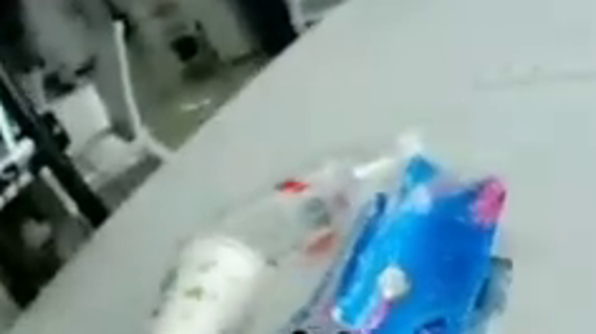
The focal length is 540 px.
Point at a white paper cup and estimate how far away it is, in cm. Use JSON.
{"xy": [200, 315], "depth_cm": 32.3}
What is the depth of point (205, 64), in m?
4.319
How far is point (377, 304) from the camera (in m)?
0.280
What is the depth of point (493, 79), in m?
0.501
